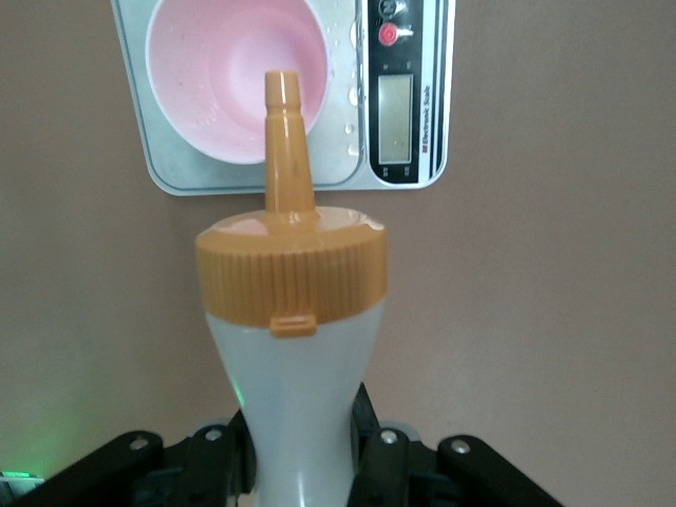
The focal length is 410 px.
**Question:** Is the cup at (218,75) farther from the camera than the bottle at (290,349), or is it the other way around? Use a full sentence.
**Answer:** Of the cup at (218,75) and the bottle at (290,349), the one sitting further away is the cup.

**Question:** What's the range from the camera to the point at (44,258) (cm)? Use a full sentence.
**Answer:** The range from the camera to the point at (44,258) is 34.3 centimeters.

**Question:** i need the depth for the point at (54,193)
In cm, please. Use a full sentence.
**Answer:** From the lens, the point at (54,193) is about 32.1 centimeters away.

